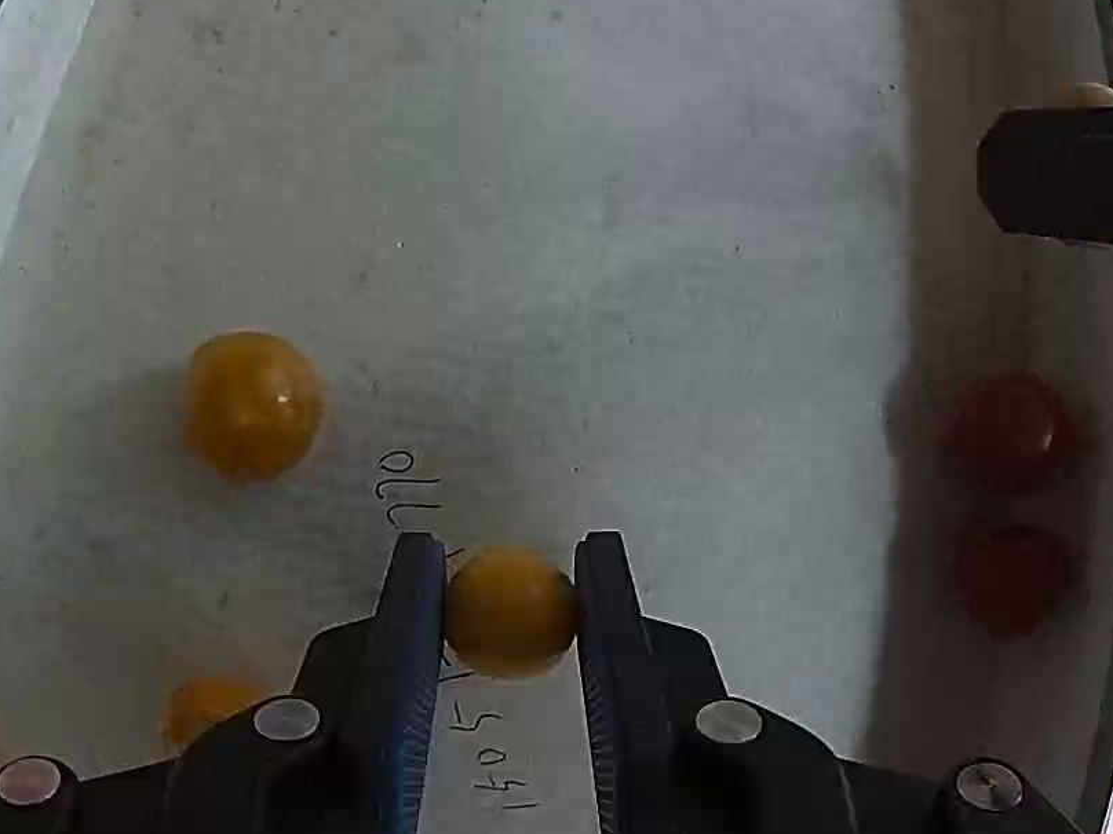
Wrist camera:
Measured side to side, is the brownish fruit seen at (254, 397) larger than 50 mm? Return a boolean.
False
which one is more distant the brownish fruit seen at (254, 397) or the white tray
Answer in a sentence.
That would be the white tray.
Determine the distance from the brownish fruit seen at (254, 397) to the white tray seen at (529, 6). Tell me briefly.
Roughly 91 mm.
